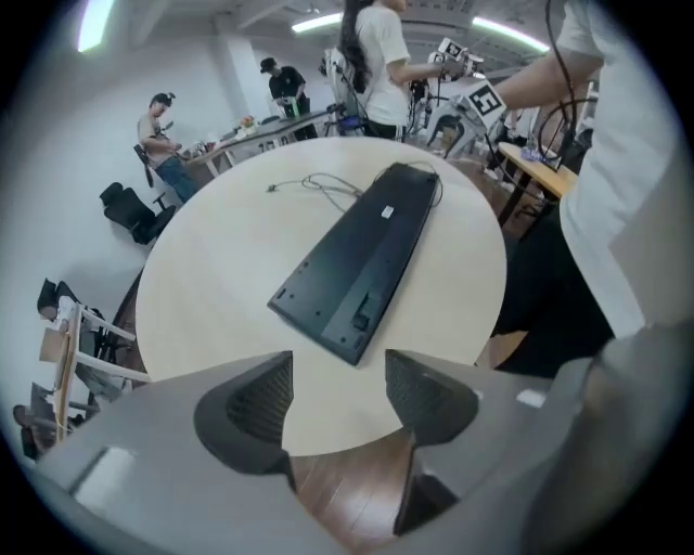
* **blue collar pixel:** not visible
* **direct distance the surface at (318, 205)–the surface at (418, 166):** 0.313 meters
* **d_depth(the surface at (394, 159), the surface at (280, 338)):** 0.224 meters
* **keyboard pixel:** (363, 256)
